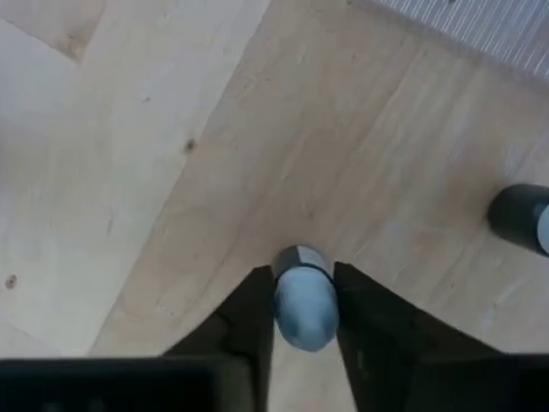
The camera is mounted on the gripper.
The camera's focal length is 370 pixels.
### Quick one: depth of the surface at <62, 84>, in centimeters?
About 12 cm

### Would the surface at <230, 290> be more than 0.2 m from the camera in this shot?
No

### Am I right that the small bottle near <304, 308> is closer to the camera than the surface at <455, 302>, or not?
Yes

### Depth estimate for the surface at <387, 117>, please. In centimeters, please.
About 12 cm

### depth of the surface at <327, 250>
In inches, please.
About 5 in

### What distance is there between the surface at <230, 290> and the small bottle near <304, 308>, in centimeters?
About 5 cm

